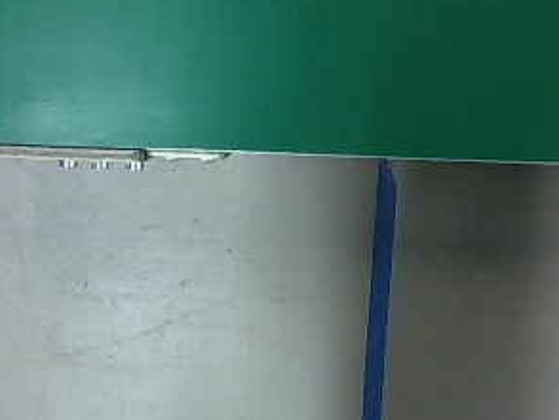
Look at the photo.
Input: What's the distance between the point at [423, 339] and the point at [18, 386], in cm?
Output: Roughly 21.2 centimeters in a straight line.
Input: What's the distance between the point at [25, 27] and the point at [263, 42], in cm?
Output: Roughly 9.8 centimeters in a straight line.
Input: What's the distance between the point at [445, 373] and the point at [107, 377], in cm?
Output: Roughly 17.6 centimeters in a straight line.
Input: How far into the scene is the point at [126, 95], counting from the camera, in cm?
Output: Its depth is about 37.2 centimeters.
